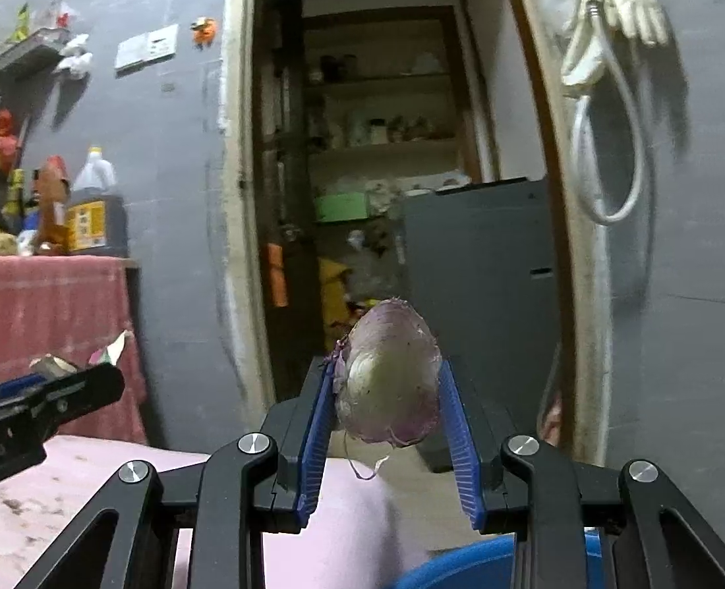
- Would point (233, 321) be more than 30 cm from the camera in this shot? (Y/N)
- Y.
- What's the extra depth of point (386, 146) beyond point (406, 257)?
- Around 87 cm.
- How much extra distance from the camera does point (345, 28) have compared with point (480, 371)?
- Around 81 cm.
